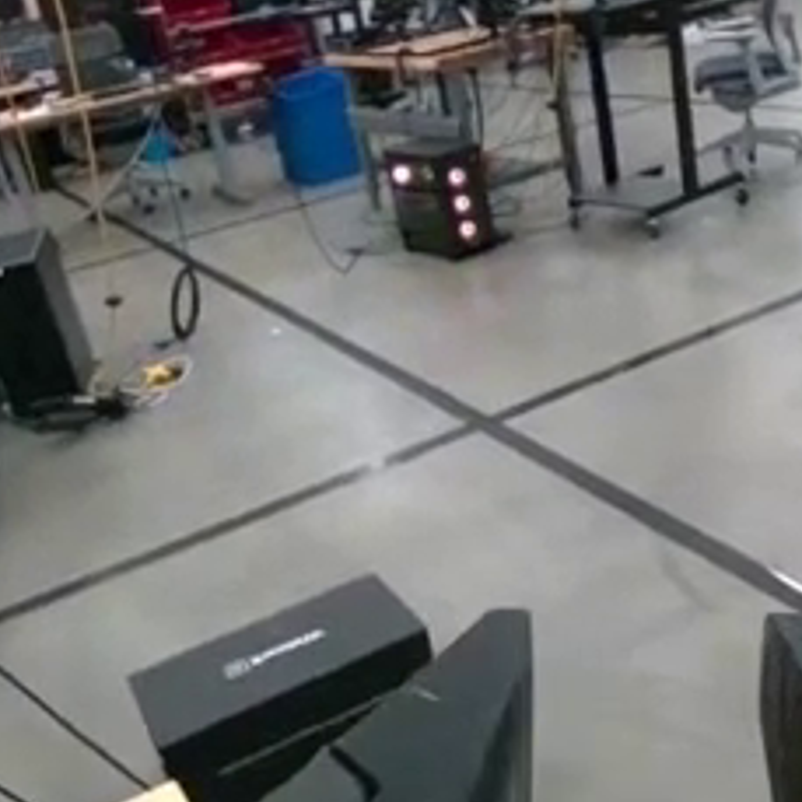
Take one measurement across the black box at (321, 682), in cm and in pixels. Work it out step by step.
Real span ≈ 51.0 cm
Edges: (162, 755), (427, 635)
Span in the image = √((427 - 162)² + (755 - 635)²) = 291 px
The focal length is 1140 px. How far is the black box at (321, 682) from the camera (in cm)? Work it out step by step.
Depth = focal length × real span / span in the image = 1140 × 51.0 / 291 = 199.8 cm
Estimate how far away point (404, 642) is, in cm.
213.1
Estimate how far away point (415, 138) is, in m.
5.129
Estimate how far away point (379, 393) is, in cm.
374.4
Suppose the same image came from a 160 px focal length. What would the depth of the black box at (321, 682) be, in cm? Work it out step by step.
Depth = focal length × real span / span in the image = 160 × 51.0 / 291 = 28.0 cm
